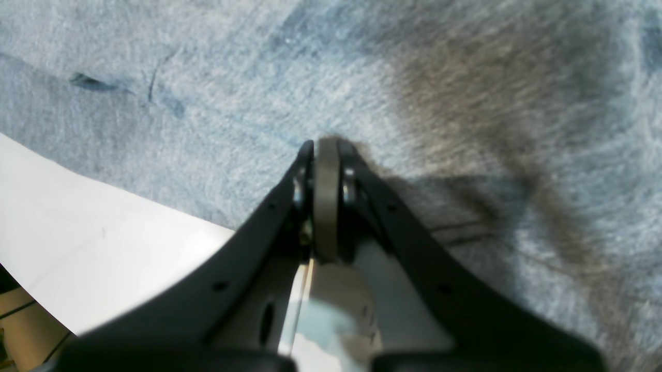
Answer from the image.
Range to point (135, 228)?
approximately 0.177m
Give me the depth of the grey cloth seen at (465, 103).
approximately 0.097m
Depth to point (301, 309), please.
approximately 0.141m
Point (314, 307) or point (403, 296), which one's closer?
point (403, 296)
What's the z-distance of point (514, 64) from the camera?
approximately 0.090m
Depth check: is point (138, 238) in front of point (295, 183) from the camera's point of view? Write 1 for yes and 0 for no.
0
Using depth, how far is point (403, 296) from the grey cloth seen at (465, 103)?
approximately 0.069m
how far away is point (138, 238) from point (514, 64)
approximately 0.213m
